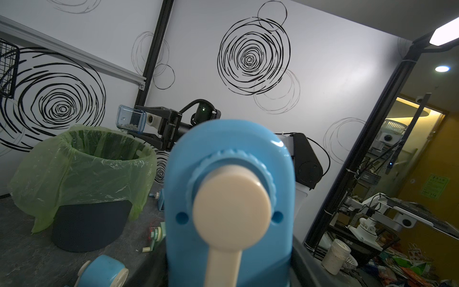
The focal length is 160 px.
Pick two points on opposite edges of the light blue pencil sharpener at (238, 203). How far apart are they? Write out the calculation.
Real span ≈ 5.7 cm
Edges: (164, 203), (293, 203)
Span in the image = 293 − 164 = 129 px
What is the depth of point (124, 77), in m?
0.697
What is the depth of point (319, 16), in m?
0.658
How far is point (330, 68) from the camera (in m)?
0.671
